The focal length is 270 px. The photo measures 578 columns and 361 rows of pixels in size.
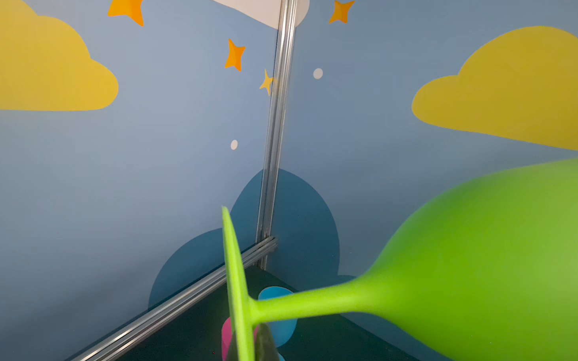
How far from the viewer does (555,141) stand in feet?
1.803

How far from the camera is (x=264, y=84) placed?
0.718 meters

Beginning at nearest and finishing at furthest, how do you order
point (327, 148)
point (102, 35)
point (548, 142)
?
point (102, 35), point (548, 142), point (327, 148)

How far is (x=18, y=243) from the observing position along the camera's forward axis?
31.5cm

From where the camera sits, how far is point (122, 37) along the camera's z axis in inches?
14.84

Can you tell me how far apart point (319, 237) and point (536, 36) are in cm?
57.8

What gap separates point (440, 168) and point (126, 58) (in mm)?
644

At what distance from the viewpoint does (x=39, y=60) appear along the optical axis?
0.296 meters

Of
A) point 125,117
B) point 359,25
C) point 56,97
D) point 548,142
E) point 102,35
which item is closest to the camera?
point 56,97

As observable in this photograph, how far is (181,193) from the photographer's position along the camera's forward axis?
0.558 meters

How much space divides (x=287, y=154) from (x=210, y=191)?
270 mm

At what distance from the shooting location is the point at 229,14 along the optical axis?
0.551 metres

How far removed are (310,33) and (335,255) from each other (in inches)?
22.29

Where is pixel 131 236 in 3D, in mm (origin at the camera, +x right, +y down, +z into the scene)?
(-306, 102, 473)

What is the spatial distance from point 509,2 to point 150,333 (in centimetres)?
90.0

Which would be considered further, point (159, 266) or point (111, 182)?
point (159, 266)

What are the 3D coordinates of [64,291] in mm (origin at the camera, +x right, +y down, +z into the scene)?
(-372, 172, 385)

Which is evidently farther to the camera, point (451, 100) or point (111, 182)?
point (451, 100)

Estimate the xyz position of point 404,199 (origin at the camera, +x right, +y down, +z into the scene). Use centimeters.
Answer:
(26.5, 4.6, 68.3)

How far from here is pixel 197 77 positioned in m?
0.520

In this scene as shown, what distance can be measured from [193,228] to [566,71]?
0.742 metres

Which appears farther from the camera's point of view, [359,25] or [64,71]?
[359,25]

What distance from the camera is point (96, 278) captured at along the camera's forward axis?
0.431 meters
